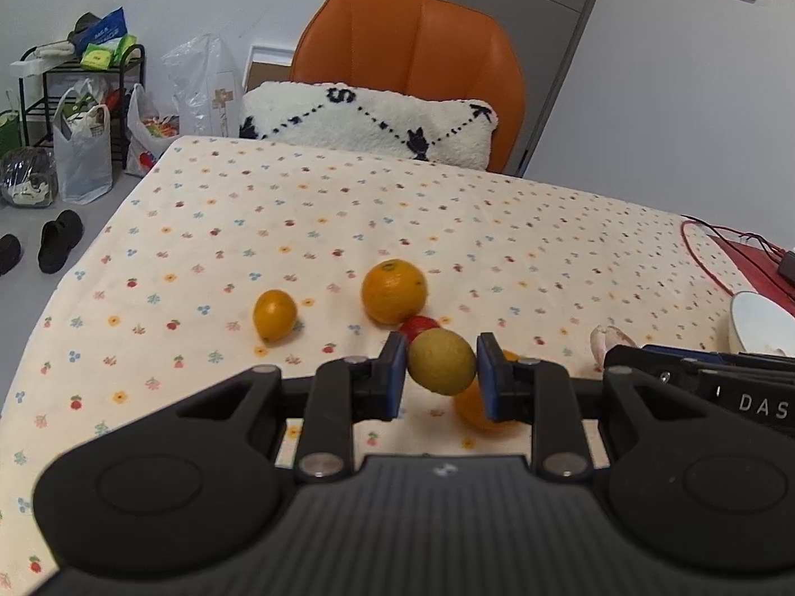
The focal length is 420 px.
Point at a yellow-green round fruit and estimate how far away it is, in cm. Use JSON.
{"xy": [441, 358], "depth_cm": 14.0}
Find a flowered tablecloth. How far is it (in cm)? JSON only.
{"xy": [337, 228], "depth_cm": 30.6}
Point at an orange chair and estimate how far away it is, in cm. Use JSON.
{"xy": [416, 49], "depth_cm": 79.5}
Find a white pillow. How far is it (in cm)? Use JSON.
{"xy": [371, 127], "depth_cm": 67.9}
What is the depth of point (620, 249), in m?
0.425
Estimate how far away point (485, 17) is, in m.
0.817
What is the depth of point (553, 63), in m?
1.792
